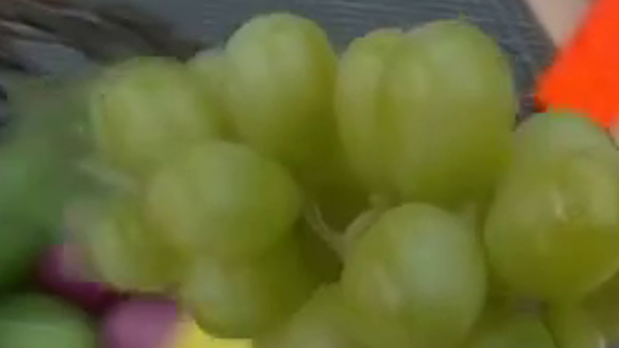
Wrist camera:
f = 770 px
Operator: Please determine whether pixel column 102, row 313 is closer to the camera than pixel column 281, row 163.
(a) No
(b) Yes
Robot: (a) No
Operator: Find the depth of pixel column 307, row 151.
(a) 1.0 cm
(b) 10.2 cm
(c) 2.1 cm
(d) 4.7 cm
Robot: (b) 10.2 cm
Operator: What's the distance to pixel column 220, row 19 from the camera position?
(a) 40.8 cm
(b) 20.4 cm
(c) 57.8 cm
(d) 28.8 cm
Robot: (a) 40.8 cm
Operator: Between pixel column 396, row 144 and pixel column 481, row 295, how far is it?
(a) 2.2 cm
(b) 3.5 cm
(c) 5.7 cm
Robot: (a) 2.2 cm
Operator: How far is pixel column 102, row 313 away from pixel column 220, row 19?
(a) 7.8 cm
(b) 25.2 cm
(c) 11.5 cm
(d) 17.0 cm
Robot: (d) 17.0 cm
Operator: Tell me the distance from the viewpoint to pixel column 172, row 193.
(a) 10.4 cm
(b) 6.9 cm
Robot: (a) 10.4 cm
